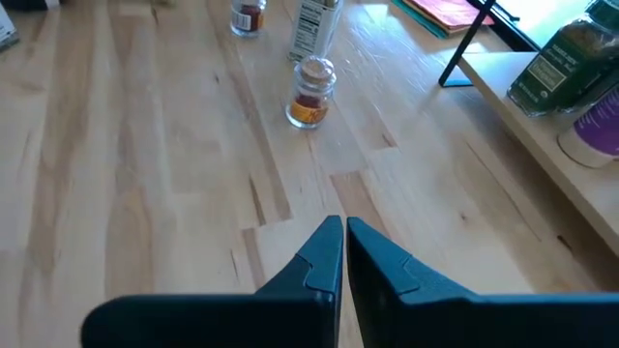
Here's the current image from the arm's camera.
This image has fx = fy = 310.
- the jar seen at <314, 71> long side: 7 cm.
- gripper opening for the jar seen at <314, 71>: 4 cm.
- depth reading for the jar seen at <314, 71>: 28 cm.
